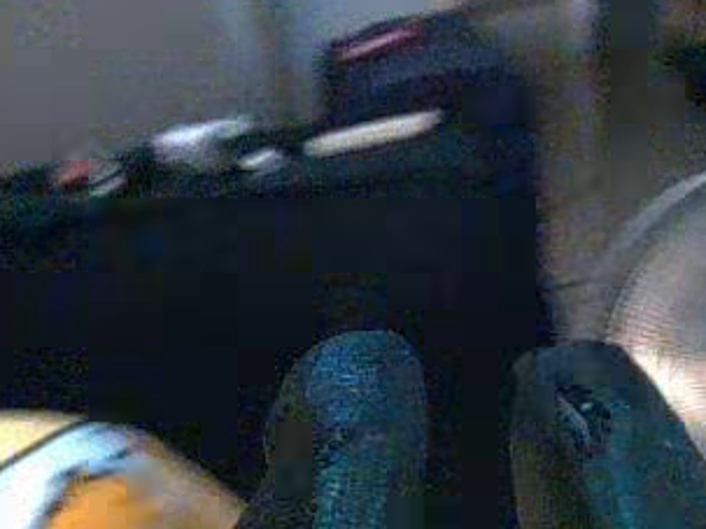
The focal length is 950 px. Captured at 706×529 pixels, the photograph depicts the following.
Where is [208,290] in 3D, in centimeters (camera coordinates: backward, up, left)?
(-93.6, -2.6, 14.0)

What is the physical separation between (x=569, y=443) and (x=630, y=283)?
1002 millimetres

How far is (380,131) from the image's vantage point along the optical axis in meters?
1.002

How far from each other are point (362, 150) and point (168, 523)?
492 millimetres

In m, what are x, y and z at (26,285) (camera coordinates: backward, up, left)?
(-0.944, -0.022, 0.319)

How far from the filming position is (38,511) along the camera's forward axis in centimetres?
52.2

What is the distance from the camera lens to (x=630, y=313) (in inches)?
40.52

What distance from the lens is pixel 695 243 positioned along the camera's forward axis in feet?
3.335

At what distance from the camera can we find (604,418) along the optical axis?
3.01 inches

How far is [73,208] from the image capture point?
0.955m

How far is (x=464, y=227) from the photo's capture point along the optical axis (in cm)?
91.6

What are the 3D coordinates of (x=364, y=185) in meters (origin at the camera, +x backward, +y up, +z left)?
(-0.914, 0.075, -0.012)

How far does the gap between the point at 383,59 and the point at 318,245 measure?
1.218ft

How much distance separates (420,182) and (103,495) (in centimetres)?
46.3

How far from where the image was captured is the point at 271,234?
921mm

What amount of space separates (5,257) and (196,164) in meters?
0.209

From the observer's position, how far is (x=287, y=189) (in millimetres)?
918
